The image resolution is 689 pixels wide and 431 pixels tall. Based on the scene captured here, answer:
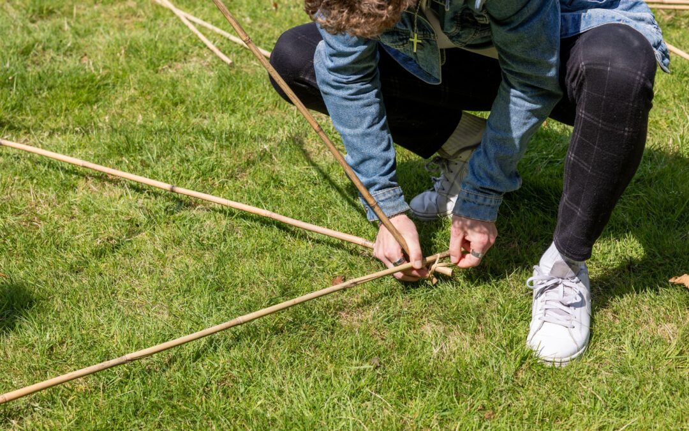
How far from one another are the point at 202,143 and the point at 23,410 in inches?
48.4

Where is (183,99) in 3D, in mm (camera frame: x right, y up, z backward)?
(-696, 499, -2832)

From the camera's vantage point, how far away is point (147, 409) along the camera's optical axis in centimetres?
164

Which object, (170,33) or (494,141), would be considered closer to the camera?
(494,141)

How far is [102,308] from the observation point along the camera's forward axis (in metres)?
1.93

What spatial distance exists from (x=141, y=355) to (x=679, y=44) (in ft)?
9.03

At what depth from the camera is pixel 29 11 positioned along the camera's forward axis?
3.43 metres

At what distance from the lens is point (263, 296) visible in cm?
194

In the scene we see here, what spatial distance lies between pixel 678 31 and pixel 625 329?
2054 mm

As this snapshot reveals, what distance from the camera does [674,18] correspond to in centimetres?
331

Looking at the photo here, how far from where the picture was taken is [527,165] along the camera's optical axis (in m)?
2.39

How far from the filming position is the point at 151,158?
2.51m

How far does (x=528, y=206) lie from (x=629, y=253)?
14.0 inches

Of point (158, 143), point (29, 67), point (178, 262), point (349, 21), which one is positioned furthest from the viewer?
point (29, 67)

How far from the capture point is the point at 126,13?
11.4 feet

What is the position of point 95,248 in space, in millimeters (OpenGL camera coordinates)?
(-812, -106, -2135)

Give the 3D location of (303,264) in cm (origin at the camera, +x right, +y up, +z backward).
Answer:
(-13, -15, -205)

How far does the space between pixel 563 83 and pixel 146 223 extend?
55.4 inches

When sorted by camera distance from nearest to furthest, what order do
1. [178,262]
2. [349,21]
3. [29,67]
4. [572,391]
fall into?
[349,21] → [572,391] → [178,262] → [29,67]

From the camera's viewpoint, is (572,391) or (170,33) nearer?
(572,391)

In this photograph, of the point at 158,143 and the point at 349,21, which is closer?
the point at 349,21

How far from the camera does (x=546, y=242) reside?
2109mm

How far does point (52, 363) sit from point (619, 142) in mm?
1552
